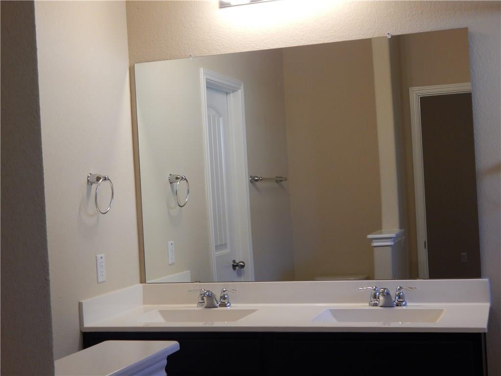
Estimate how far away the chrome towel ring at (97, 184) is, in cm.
322.8
